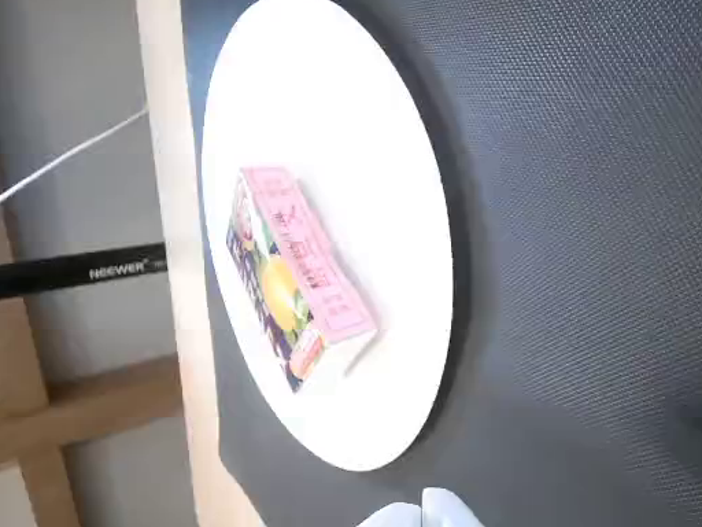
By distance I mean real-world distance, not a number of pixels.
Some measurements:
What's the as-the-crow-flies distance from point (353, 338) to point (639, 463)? approx. 9.0 centimetres
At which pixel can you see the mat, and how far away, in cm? (620, 231), 11.1 centimetres
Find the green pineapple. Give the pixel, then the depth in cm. not in frame
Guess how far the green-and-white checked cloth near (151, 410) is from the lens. not in frame
